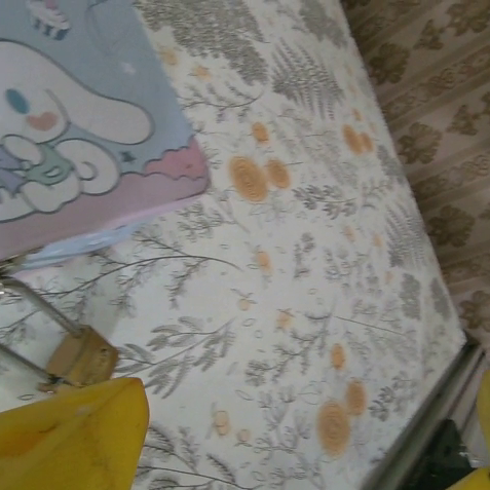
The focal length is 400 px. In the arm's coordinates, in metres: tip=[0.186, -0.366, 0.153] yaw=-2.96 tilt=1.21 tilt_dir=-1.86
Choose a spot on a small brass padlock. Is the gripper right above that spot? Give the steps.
Small brass padlock: pixel (82, 362)
Spot straight below the gripper: (64, 435)
Offset right in the picture ≈ -0.009 m, ignoring height (the point only appears right of the landing spot because of the viewpoint)
Offset up in the picture ≈ 0.026 m
Picture right, in the arm's axes = (cos(yaw), sin(yaw)) = (cos(-2.96), sin(-2.96)) = (-0.984, -0.181)
Picture up, in the arm's axes = (-sin(yaw), cos(yaw)) = (0.181, -0.984)
Move = offset right × picture right + offset up × picture up = -0.009 × (-0.984, -0.181) + 0.026 × (0.181, -0.984) = (0.014, -0.024) m
Target = tip + move = (0.186, -0.366) + (0.014, -0.024) = (0.200, -0.390) m
Distance to move = √(0.014² + (-0.024)²) = 0.028 m
Lined up (within 0.02 m)? 0.028 ≥ 0.02, so no
